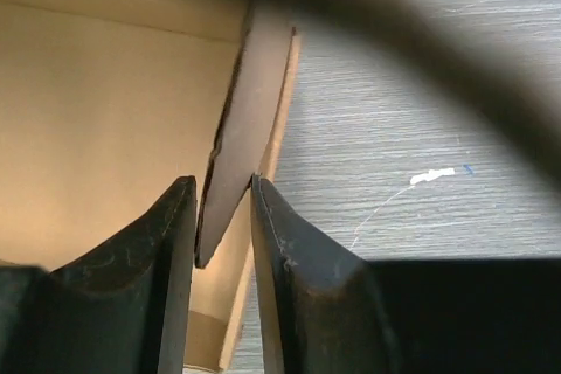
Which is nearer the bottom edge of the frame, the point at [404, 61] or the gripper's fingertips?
The gripper's fingertips are closer to the bottom edge than the point at [404, 61].
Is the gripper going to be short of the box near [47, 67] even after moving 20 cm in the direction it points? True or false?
False
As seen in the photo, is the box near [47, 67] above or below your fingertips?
The box near [47, 67] appears above the fingertips in the photo.
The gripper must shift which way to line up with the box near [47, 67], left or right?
Should be left.
